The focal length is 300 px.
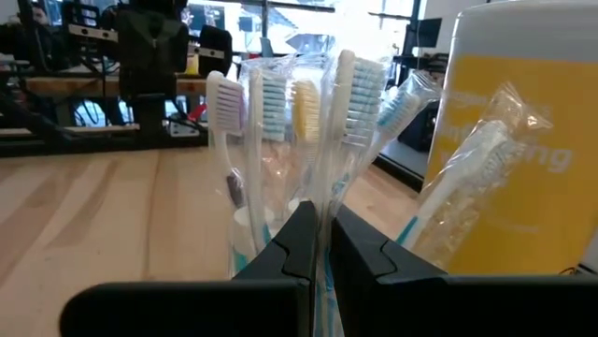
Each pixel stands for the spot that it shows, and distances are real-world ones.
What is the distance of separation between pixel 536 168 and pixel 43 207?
453 mm

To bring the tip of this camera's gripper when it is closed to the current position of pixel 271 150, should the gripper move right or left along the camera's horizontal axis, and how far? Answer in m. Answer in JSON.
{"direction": "left", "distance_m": 0.022}

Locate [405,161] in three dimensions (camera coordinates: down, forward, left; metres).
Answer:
(-0.007, 0.485, -0.172)

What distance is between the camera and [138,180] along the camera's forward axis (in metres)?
0.416

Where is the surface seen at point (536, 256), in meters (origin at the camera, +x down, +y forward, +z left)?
(0.052, 0.171, -0.137)

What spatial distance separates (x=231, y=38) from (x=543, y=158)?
14.46 inches

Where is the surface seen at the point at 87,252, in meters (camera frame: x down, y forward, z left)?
(0.079, 0.275, 0.192)

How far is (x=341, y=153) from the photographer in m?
0.103

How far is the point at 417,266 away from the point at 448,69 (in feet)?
0.555

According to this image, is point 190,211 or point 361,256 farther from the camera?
point 190,211

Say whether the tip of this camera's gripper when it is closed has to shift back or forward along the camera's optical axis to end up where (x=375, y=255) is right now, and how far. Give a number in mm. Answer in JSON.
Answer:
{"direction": "back", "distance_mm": 42}

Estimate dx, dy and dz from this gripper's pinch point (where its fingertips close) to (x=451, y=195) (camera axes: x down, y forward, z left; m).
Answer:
(-0.006, 0.019, -0.055)

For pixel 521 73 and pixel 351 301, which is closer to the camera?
pixel 351 301

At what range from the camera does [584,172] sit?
15.2cm

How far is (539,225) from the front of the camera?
0.164 m

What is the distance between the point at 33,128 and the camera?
474 millimetres

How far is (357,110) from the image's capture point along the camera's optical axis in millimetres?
101

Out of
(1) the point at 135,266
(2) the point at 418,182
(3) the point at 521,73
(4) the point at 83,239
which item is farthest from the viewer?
(2) the point at 418,182

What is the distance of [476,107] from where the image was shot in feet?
0.549

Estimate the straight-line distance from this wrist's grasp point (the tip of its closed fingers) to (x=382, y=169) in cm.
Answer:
41.2

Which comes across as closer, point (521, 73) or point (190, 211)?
point (521, 73)

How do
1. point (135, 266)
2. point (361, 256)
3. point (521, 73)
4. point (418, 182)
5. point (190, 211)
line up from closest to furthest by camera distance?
point (361, 256)
point (521, 73)
point (135, 266)
point (190, 211)
point (418, 182)

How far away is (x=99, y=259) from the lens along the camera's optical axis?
267 mm

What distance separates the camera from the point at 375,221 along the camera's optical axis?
0.351 metres

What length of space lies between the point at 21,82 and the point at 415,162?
159.9 centimetres

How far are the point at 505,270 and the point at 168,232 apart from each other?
0.289m

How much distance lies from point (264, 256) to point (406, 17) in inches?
214.97
